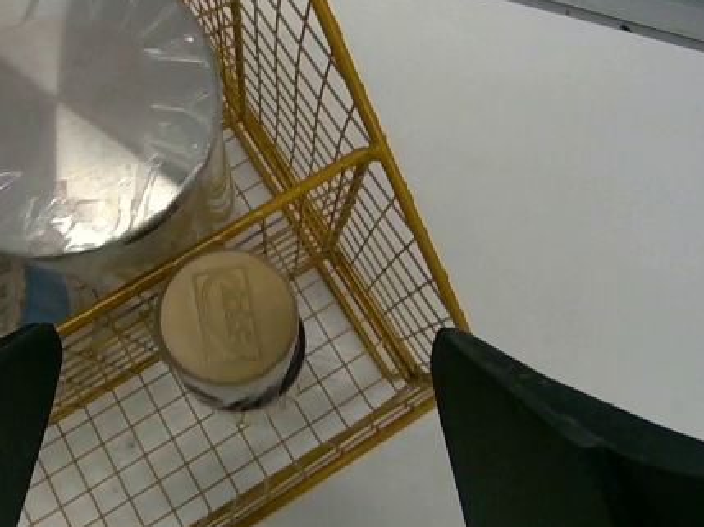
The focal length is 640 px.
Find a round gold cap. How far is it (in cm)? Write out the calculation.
Pixel: (227, 306)
Edge pixels: (161, 339), (293, 295)
Size in pixels = √((293 − 161)² + (339 − 295)²) = 139 px
Actual size ≈ 2.8 cm
Depth = focal length × actual size / size in pixels = 640 × 2.8 / 139 = 12.9 cm
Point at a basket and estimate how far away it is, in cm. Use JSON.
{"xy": [150, 478], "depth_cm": 30.0}
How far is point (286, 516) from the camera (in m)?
0.298
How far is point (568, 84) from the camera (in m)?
0.348
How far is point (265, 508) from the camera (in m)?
0.190
